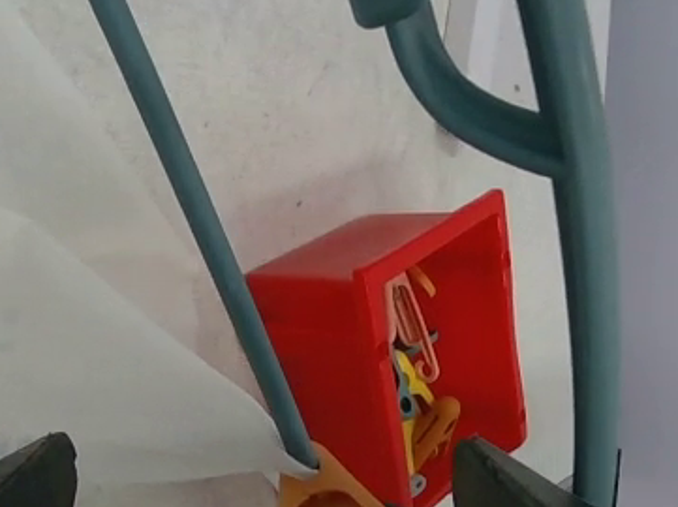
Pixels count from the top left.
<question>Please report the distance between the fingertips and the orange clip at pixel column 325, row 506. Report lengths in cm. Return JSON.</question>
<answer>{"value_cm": 4.5}</answer>
